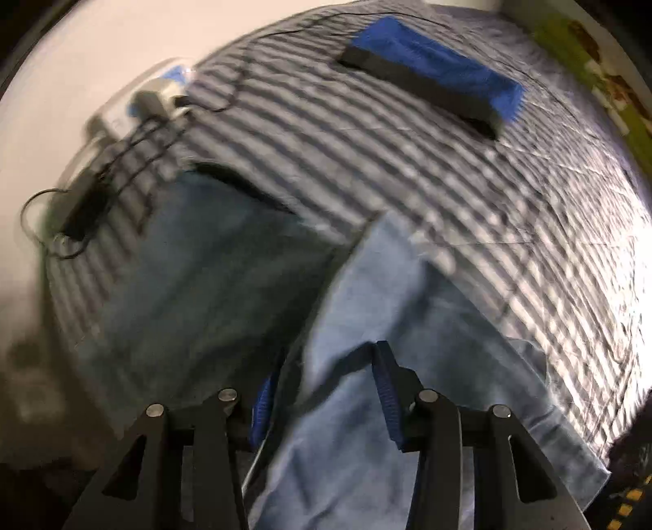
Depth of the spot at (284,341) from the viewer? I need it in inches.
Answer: Looks like 5.2 in.
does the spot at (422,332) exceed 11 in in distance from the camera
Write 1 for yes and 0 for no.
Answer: 0
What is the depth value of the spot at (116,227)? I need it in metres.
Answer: Roughly 0.165 m.
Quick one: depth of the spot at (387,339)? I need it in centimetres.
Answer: About 13.3 cm from the camera.
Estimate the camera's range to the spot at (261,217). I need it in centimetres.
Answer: About 15.2 cm from the camera.
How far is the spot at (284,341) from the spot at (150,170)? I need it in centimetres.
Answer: 20.2 cm or so.
